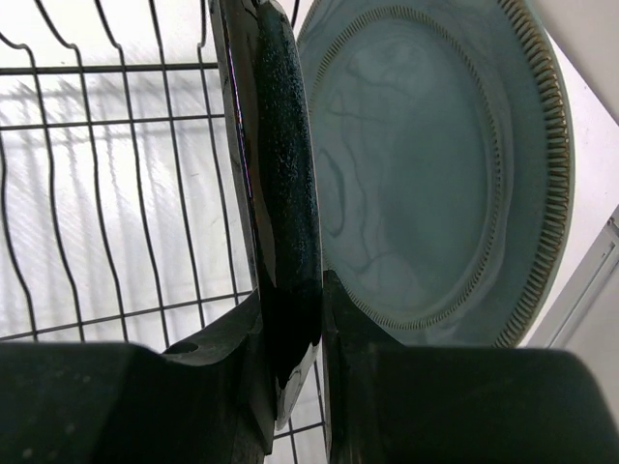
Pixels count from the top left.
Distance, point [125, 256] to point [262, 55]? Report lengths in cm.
about 23.5 centimetres
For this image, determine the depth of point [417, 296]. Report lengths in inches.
about 7.7 inches
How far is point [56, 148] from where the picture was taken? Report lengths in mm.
about 264 millimetres
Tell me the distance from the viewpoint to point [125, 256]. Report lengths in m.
about 0.276 metres
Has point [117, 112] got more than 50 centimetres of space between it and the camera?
no
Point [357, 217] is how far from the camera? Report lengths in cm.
about 23.1 centimetres
